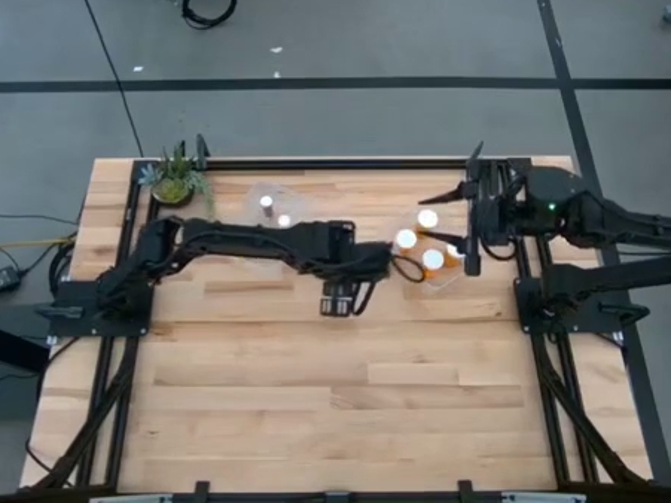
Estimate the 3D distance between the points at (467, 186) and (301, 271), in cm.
29.9
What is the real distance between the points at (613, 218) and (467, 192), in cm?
21.1
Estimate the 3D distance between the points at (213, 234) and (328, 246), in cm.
17.2
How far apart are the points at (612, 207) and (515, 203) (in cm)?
13.8
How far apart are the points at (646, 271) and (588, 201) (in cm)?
22.5
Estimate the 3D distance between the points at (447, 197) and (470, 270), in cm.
11.9
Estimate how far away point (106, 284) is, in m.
0.895
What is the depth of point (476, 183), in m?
0.746
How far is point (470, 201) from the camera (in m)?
0.750
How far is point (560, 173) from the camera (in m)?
0.651
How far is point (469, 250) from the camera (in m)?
0.746
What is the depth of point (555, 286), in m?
0.903
